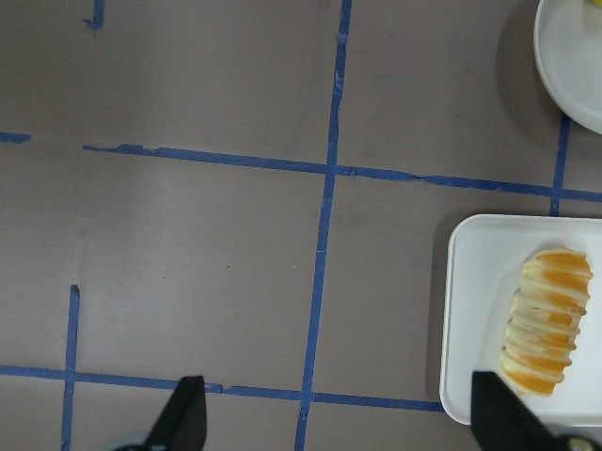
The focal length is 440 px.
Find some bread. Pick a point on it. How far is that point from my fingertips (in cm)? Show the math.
Where the fingertips would meet: pixel (335, 384), depth ~ 16.0 cm
Bread: pixel (550, 300), depth ~ 42.3 cm
Ahead = object depth - fingertip depth = 42.3 - 16.0 = 26.3 cm
Right of the fingertips ~ 22.9 cm
Down from the fingertips ~ 1.3 cm
Total distance = sqrt(ahead**2 + right**2 + down**2) = sqrt(26.3**2 + 22.9**2 + 1.3**2) = 34.9 cm
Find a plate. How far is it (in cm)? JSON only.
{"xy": [492, 246], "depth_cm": 45.7}
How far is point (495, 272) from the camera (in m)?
0.459
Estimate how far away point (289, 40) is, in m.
0.437
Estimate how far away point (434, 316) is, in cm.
46.4
